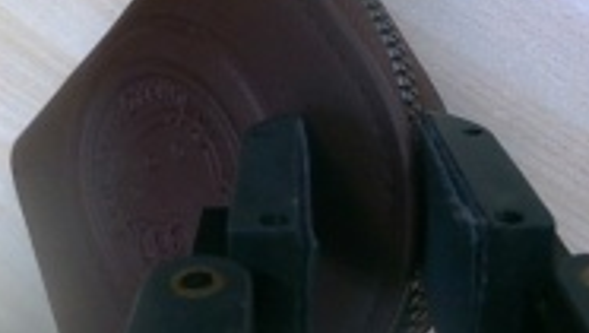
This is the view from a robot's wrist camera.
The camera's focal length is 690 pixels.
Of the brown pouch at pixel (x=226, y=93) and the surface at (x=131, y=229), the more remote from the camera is the surface at (x=131, y=229).
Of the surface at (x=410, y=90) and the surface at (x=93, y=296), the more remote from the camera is the surface at (x=93, y=296).
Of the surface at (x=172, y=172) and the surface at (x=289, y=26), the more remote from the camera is the surface at (x=172, y=172).
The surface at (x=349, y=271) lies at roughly 10.8 centimeters from the camera.
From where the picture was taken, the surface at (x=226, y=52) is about 12.0 centimeters away.
